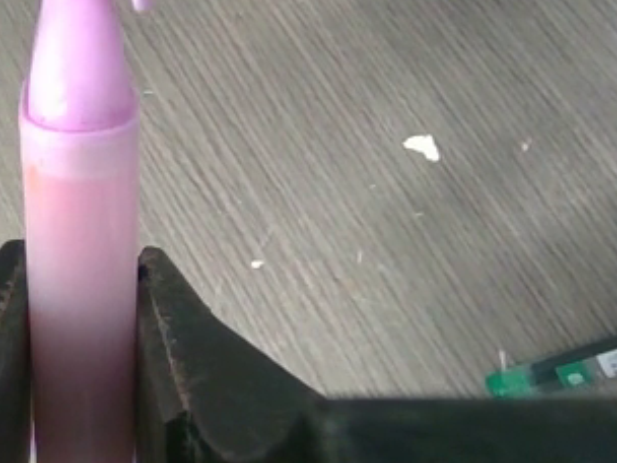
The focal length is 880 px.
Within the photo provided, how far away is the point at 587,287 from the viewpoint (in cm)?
25.6

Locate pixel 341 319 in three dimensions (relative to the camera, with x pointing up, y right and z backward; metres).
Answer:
(-0.026, 0.009, -0.278)

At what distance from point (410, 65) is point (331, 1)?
0.032 meters

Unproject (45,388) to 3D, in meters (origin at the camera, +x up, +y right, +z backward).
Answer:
(-0.021, -0.035, -0.115)

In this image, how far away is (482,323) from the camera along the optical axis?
0.870 feet

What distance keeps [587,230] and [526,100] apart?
38mm

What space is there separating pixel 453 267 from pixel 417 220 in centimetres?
1.6

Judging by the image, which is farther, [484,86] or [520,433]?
[484,86]

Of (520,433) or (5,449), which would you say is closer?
(520,433)

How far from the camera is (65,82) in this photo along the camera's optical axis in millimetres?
95

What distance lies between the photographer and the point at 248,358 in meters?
0.097

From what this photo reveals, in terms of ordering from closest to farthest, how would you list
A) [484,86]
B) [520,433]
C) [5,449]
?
[520,433] < [5,449] < [484,86]

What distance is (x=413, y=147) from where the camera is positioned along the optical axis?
27.0 cm

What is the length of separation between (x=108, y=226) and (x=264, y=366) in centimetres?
2.6

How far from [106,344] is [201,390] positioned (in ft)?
0.099

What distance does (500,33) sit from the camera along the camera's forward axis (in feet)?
0.855

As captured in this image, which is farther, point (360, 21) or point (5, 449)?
point (360, 21)

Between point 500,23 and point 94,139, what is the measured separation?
18.6 centimetres

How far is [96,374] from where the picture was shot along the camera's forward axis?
11.4 centimetres

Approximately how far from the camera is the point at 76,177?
9.9 centimetres

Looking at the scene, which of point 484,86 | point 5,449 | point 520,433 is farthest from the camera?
point 484,86

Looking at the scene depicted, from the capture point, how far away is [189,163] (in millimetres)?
293

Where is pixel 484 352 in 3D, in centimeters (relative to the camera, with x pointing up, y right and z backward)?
(-3.3, 4.7, -26.6)
